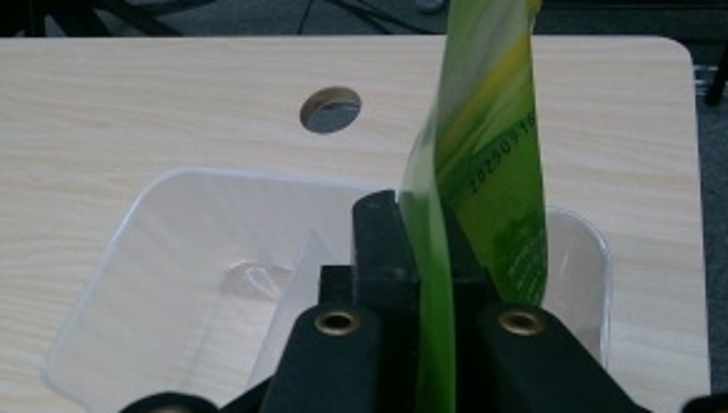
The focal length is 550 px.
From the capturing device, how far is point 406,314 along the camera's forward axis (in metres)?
0.080

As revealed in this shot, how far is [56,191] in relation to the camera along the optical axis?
44.2 cm

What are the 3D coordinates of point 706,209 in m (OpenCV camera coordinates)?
(0.619, 0.004, 0.994)

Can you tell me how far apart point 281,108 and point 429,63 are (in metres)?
0.122

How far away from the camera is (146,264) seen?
294 mm

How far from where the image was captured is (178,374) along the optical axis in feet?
1.071

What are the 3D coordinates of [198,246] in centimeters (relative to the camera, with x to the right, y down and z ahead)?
(-10.0, 2.4, 32.8)

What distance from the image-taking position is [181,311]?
325 millimetres

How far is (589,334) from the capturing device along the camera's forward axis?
219 millimetres

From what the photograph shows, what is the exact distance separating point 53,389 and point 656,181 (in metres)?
0.345

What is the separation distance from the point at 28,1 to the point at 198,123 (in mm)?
1334

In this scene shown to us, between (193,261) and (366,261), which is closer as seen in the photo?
(366,261)

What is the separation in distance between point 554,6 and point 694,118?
44.43 inches

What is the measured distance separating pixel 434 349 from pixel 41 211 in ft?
1.477

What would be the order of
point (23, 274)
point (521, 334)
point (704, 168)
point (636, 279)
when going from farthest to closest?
1. point (704, 168)
2. point (23, 274)
3. point (636, 279)
4. point (521, 334)

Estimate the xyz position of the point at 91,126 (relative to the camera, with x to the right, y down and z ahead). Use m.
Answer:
(-0.244, -0.072, 0.477)

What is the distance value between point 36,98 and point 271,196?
0.373 m

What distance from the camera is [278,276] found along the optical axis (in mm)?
348

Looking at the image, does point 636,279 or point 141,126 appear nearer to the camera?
point 636,279

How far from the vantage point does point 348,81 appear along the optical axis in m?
0.436

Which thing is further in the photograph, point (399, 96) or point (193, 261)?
point (399, 96)

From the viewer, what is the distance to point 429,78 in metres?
0.417

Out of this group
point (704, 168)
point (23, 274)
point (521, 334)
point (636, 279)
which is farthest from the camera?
point (704, 168)
